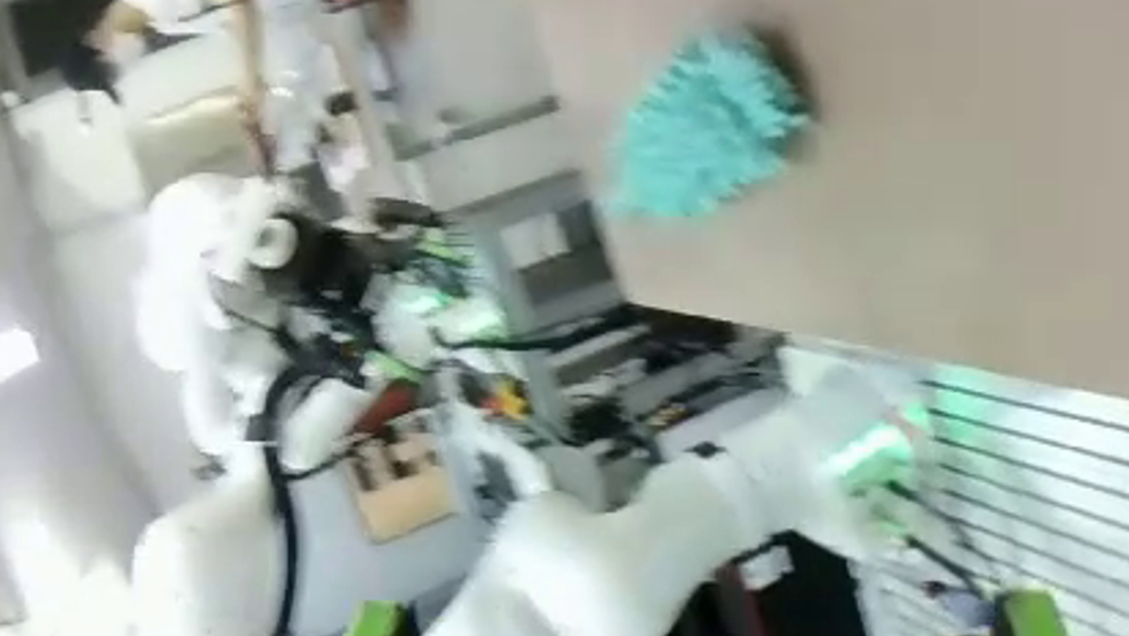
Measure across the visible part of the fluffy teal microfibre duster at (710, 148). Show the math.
Real size ≈ 10.5 cm
Endpoints: (650, 88), (749, 187)
Apparent size = √((749 - 650)² + (187 - 88)²) = 140 px
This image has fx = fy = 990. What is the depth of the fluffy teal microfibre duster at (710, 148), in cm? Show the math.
Depth = focal length · real size / apparent size = 990 · 10.5 / 140 = 74.2 cm
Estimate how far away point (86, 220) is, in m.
3.861
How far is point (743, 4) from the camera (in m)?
0.655
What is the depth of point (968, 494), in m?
0.908
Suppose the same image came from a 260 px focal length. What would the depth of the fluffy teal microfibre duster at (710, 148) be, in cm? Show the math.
Depth = focal length · real size / apparent size = 260 · 10.5 / 140 = 19.5 cm
